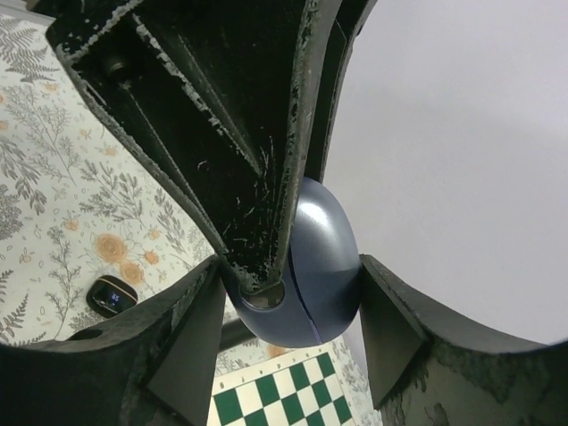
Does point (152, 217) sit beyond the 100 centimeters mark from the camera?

No

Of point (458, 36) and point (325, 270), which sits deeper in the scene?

Point (458, 36)

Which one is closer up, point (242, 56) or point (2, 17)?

Point (242, 56)

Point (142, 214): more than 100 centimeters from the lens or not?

No

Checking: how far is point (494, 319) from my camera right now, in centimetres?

58.9 centimeters

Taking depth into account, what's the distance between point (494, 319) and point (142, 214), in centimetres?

55.3 centimeters

